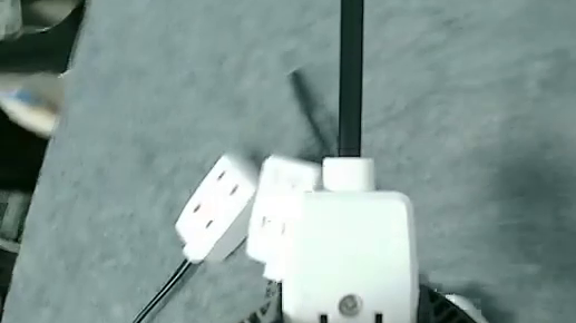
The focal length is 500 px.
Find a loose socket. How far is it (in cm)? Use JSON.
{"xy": [214, 207], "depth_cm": 26.4}
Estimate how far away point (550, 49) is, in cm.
20.5
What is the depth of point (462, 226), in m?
0.209
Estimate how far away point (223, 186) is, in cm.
26.2
